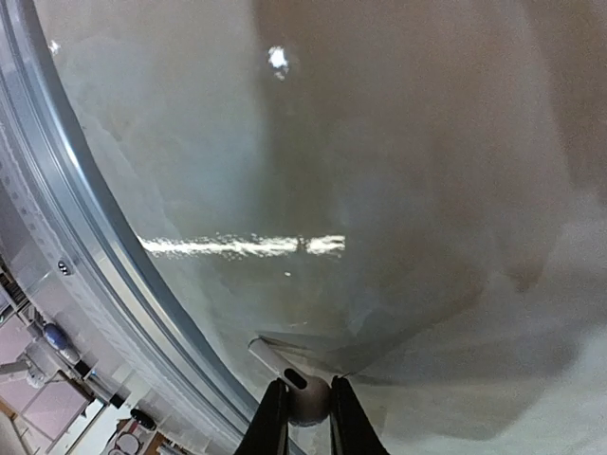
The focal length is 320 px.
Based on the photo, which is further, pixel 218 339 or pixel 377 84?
pixel 218 339

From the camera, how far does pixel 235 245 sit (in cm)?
7.8

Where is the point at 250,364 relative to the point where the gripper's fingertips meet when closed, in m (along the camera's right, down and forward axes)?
(-0.022, 0.001, 0.023)

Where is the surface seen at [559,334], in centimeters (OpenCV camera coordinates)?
(5.7, 2.4, 5.4)

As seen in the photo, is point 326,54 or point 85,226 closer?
point 326,54

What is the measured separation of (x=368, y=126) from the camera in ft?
0.161

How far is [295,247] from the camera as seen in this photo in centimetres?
7.0

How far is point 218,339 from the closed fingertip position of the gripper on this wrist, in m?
0.041

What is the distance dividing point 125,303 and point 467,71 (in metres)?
0.164

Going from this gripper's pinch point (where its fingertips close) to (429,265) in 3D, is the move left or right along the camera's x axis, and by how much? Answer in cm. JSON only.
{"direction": "right", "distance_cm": 2.3}

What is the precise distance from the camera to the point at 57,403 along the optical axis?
5.871 feet

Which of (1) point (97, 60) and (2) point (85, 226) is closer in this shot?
(1) point (97, 60)

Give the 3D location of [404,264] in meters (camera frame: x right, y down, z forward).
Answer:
(0.020, 0.008, 0.061)

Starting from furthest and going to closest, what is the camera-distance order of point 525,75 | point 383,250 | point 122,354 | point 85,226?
point 122,354 → point 85,226 → point 383,250 → point 525,75

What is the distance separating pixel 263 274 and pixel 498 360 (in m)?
0.064

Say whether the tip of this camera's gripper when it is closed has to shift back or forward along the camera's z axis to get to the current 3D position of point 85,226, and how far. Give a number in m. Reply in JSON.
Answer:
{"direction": "forward", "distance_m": 0.021}

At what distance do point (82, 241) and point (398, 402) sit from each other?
0.478 ft

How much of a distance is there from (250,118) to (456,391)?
89 mm

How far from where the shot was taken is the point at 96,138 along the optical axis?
7.9 centimetres

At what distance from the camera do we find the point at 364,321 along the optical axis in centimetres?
7.5

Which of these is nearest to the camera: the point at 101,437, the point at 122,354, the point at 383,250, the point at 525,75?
the point at 525,75

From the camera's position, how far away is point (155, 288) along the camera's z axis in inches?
4.56

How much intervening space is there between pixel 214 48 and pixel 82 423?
3.580 m

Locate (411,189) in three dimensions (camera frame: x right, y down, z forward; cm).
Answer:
(1.8, -0.6, 5.2)

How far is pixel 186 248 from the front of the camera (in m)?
0.089

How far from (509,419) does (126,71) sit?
146mm

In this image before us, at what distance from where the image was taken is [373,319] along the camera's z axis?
7.4cm
